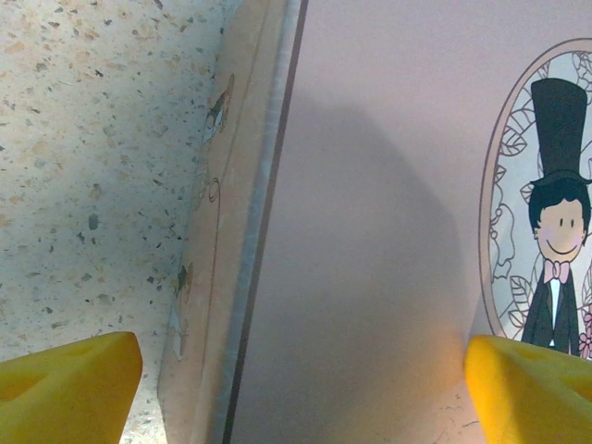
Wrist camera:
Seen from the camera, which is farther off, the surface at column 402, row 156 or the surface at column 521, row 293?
surface at column 521, row 293
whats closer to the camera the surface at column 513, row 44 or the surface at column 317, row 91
surface at column 317, row 91
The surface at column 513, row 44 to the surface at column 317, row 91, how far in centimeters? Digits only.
6.5
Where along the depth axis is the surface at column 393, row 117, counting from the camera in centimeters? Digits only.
7.9
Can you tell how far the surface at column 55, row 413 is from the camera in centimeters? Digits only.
6.4
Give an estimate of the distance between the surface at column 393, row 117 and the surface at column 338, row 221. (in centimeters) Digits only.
2.7
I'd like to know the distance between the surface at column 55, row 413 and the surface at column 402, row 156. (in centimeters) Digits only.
8.5
